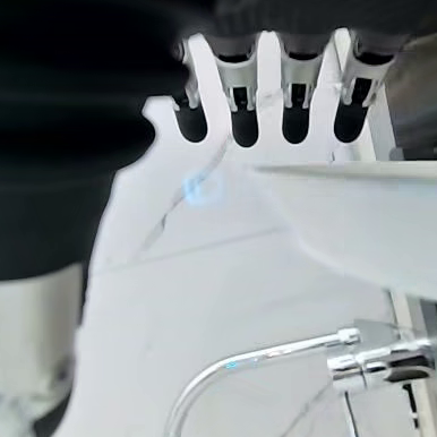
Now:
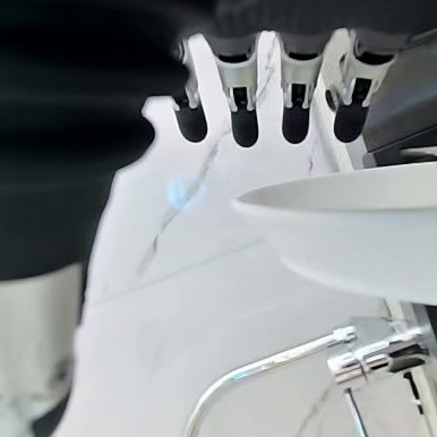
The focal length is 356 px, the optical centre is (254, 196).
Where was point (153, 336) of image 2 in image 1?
[151, 314]
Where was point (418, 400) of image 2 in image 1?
[415, 413]
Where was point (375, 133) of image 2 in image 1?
[410, 129]
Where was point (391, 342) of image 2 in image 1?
[393, 350]
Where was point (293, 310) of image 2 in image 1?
[296, 305]
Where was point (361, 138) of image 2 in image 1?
[392, 131]
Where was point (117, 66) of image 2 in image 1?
on the gripper
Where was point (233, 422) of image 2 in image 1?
[222, 411]
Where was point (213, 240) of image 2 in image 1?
[222, 224]
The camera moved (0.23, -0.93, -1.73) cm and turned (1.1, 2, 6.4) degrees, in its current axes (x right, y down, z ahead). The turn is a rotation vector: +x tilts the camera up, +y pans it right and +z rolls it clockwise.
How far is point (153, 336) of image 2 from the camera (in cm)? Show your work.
Match in image 1: (151, 314)
Lens distortion: small
Without the rotation = (151, 314) rotated by (-1.1, -2, -6.4) degrees = (151, 335)
Shift in x = 151 - 153 = -2 px, too small to triangulate
Depth ≈ 50.6 cm
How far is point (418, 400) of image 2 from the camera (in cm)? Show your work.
Match in image 1: (415, 413)
Lens distortion: small
Without the rotation = (415, 413) rotated by (-1.1, -2, -6.4) degrees = (425, 400)
Shift in x = 425 - 418 = 7 px, too small to triangulate
Depth ≈ 53.7 cm
